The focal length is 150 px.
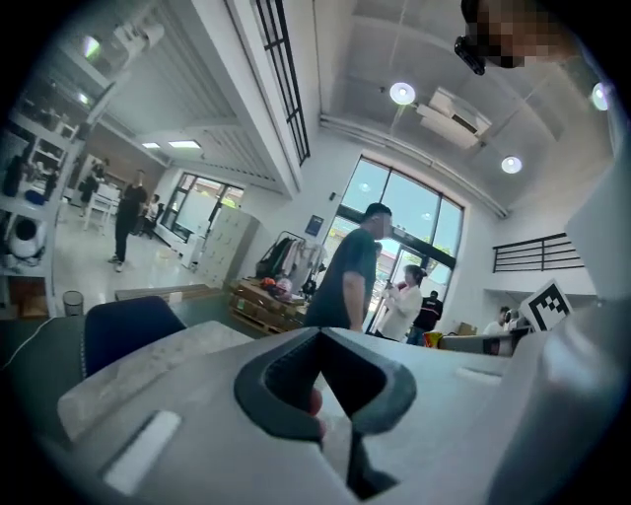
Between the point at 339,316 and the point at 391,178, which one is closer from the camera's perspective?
the point at 339,316

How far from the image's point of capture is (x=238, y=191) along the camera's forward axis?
3.75 meters

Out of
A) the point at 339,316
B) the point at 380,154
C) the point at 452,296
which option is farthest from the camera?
the point at 380,154

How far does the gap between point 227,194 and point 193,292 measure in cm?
298.8

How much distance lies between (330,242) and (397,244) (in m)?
1.64

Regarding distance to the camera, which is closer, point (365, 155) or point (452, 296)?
point (452, 296)

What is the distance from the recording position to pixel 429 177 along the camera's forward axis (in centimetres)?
308.9

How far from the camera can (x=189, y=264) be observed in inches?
116.57

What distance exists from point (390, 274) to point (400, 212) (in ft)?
5.21

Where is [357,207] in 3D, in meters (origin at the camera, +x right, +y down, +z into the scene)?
(0.980, -1.183, 3.495)

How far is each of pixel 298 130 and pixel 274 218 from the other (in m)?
1.96

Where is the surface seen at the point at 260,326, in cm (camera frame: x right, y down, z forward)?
(-77.1, 97.1, 184.8)

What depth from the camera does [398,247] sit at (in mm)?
3340

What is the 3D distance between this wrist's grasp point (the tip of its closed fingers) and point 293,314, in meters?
1.91

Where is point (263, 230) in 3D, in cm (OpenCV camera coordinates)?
(-124.4, -59.1, 331.6)

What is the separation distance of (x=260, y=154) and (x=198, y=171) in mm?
3457

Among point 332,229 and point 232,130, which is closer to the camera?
point 232,130

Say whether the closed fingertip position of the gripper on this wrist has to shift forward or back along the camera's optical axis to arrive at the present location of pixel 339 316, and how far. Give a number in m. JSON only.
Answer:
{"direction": "forward", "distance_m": 0.697}

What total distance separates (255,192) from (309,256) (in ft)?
7.12

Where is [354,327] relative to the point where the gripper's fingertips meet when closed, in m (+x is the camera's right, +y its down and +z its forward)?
(0.194, 0.342, 0.647)

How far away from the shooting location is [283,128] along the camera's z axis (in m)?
1.66

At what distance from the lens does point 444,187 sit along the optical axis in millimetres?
3070

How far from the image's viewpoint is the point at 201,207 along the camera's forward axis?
378.7 centimetres

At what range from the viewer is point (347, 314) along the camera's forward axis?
788 millimetres

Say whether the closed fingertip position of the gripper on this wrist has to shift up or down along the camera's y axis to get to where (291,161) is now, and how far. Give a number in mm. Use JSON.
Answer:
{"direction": "up", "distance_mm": 1697}

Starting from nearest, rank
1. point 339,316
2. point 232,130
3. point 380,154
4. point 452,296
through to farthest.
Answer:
point 339,316 < point 232,130 < point 452,296 < point 380,154

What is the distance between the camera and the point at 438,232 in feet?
10.66
